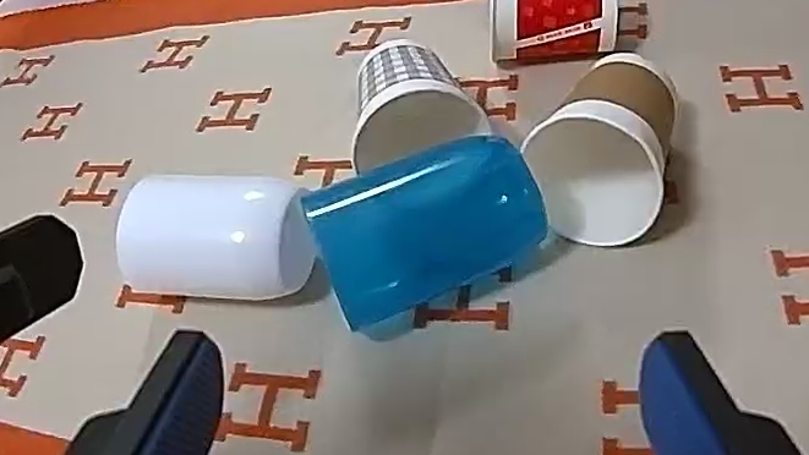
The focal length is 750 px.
(1) Slicing the image top to bottom at a point between the blue cup at (431, 221) and the white cup at (186, 233), would the blue cup at (431, 221) be in the right or left half?
A. right
B. left
Solution: A
(2) If the arm swaps the places of the blue cup at (431, 221) and the white cup at (186, 233), which way does the white cup at (186, 233) travel in the image, right or left?
A. left
B. right
Solution: B
